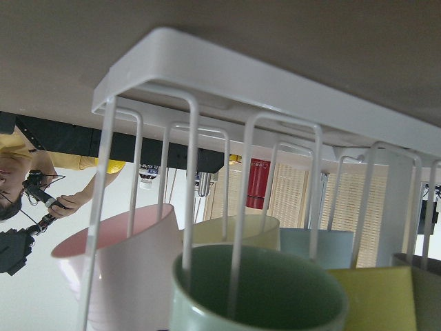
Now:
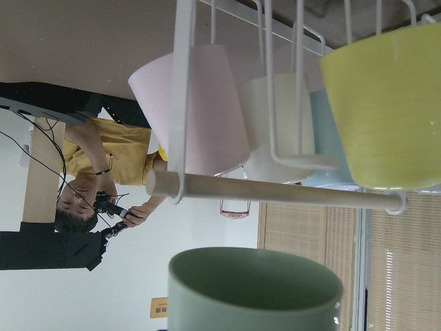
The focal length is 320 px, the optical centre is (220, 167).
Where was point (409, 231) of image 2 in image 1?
hidden
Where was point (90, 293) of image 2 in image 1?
[18, 273]
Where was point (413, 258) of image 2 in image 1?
hidden
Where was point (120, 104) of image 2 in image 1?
[42, 126]
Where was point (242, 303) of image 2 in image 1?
out of view
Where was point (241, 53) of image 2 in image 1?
hidden
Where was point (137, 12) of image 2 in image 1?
[45, 84]
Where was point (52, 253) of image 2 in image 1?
out of view
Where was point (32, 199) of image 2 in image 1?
out of view
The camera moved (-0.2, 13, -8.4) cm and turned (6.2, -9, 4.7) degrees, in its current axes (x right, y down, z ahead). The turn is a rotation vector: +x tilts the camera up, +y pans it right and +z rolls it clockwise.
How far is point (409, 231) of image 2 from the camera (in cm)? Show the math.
Match in image 1: hidden, so can't triangulate
Estimated depth ≈ 121.0 cm
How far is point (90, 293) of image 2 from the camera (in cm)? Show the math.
Match in image 1: (18, 273)
Lens distortion: small
With the camera's turn undone = (18, 273) rotated by (-6.2, 9, -4.7) degrees = (86, 317)
Shift in y = 317 − 293 = 24 px
Pixels from centre = 317 − 167 = 150 px
Depth = (focal length × move down − pixels from centre × move ahead) ÷ shift = (320 × 13 − 150 × (-8.4)) ÷ 24 = (4160 − (-1260)) ÷ 24 = 5420 ÷ 24 = 225.8 cm
